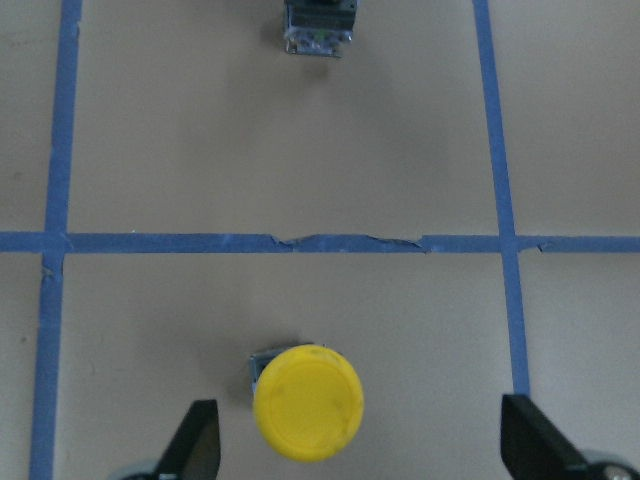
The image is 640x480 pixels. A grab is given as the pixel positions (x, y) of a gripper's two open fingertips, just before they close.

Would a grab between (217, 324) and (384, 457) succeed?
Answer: Yes

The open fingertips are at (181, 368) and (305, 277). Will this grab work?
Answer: No

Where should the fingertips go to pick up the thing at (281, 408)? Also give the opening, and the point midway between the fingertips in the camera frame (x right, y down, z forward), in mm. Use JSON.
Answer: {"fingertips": [[239, 442], [356, 341]], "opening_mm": 61, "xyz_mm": [-9, 61, 188]}

